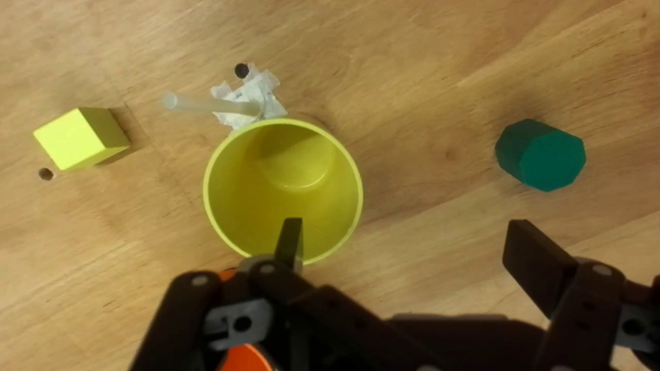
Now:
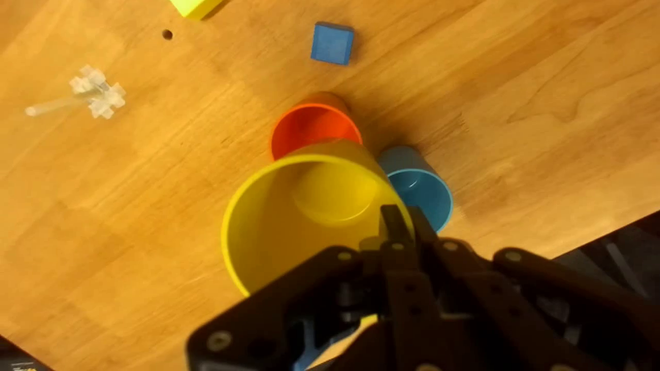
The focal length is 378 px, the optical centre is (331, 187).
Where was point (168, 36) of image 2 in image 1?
[46, 175]
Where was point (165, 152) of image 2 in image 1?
[23, 308]
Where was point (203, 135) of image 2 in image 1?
[80, 295]
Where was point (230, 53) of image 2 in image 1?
[128, 207]
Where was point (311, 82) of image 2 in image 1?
[231, 254]
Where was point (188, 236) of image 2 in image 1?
out of view
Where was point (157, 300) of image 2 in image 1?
out of view
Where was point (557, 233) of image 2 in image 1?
out of view
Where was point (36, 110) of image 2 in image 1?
out of view
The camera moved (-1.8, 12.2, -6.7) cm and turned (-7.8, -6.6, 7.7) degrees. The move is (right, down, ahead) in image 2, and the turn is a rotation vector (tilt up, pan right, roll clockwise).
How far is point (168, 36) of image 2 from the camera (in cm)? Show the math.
Match in image 1: (46, 175)
Lens distortion: small
Corrected for the turn = (46, 175) rotated by (7.8, 6.6, -7.7) degrees = (105, 159)
Disparity in y = 159 - 36 = 123 px
Pixels from centre = 159 - 187 = -28 px
Depth = (focal length * move down - pixels from centre * move ahead) / disparity = (378 * 12.2 - (-28) * (-6.7)) / 123 = (4611.6 - 187.6) / 123 = 4424 / 123 = 36.0 cm
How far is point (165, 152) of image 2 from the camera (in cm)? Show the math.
Match in image 1: (23, 308)
Lens distortion: small
Corrected for the turn = (23, 308) rotated by (7.8, 6.6, -7.7) degrees = (112, 279)
Disparity in y = 279 - 152 = 127 px
Pixels from centre = 279 - 187 = 92 px
Depth = (focal length * move down - pixels from centre * move ahead) / disparity = (378 * 12.2 - 92 * (-6.7)) / 127 = (4611.6 - (-616.4)) / 127 = 5228 / 127 = 41.2 cm
